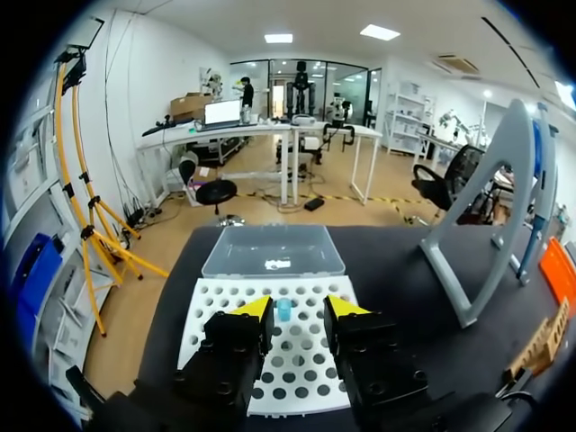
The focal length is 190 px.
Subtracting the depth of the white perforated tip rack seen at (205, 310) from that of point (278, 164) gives 102.3 inches.
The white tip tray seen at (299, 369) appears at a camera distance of 3.7 inches.
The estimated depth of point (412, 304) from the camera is 7.6 inches.
